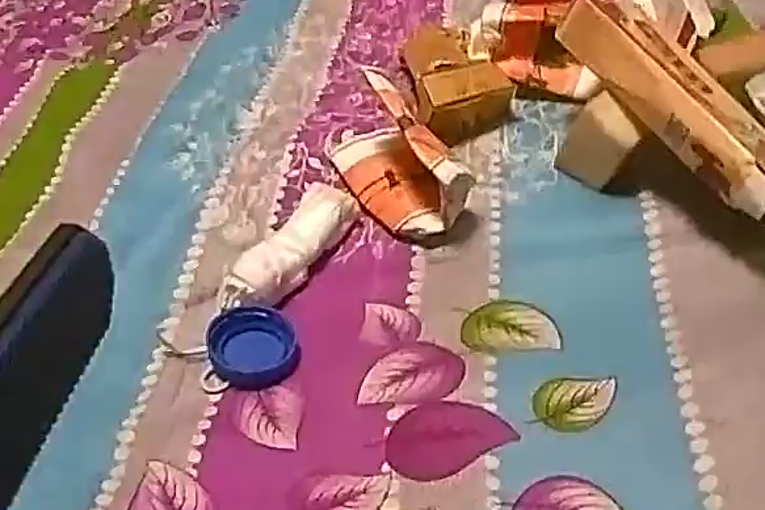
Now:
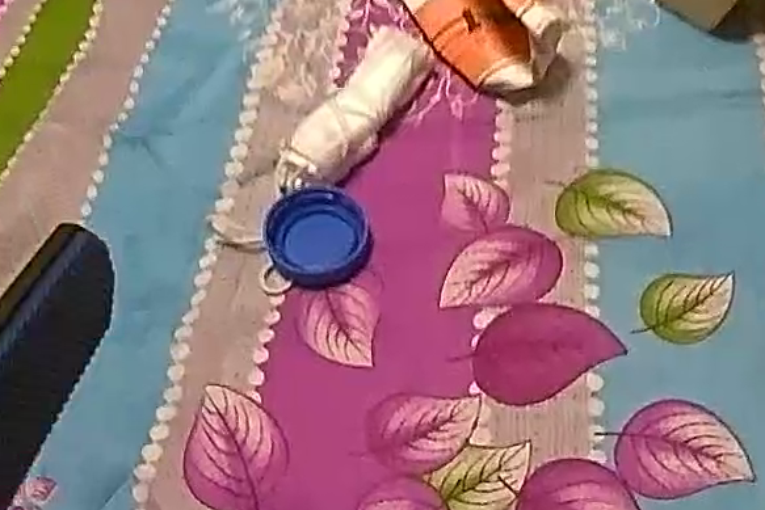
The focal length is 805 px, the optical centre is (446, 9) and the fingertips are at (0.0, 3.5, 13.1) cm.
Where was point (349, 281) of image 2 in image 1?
[279, 382]
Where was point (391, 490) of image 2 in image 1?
out of view
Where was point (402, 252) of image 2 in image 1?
[325, 360]
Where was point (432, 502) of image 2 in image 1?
out of view
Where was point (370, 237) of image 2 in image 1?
[298, 348]
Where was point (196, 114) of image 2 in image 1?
[149, 250]
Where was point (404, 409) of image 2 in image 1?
[324, 483]
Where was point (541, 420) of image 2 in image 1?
[444, 492]
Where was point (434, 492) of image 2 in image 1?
out of view
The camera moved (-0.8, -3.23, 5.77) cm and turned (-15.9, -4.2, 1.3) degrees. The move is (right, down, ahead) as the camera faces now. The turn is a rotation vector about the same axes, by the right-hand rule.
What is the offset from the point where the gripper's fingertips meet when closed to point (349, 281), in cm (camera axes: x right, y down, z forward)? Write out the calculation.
In image 1: (279, 382)
Lens distortion: too large to triangulate
Depth ≈ 28.1 cm
Right of the camera ≈ -3.6 cm
Down from the camera ≈ 10.0 cm
Offset = (right, down, depth) − fingertips = (-3.6, 10.0, 28.1) − (0.0, 3.5, 13.1) = (-3.6, 6.5, 15.0) cm
Between the fingers? no
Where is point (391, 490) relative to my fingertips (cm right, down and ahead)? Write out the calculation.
In image 1: out of view, so can't triangulate
Depth ≈ 21.6 cm
Right of the camera ≈ -1.7 cm
Down from the camera ≈ 14.9 cm
Offset = (right, down, depth) − fingertips = (-1.7, 14.9, 21.6) − (0.0, 3.5, 13.1) = (-1.7, 11.4, 8.5) cm
Between the fingers? no
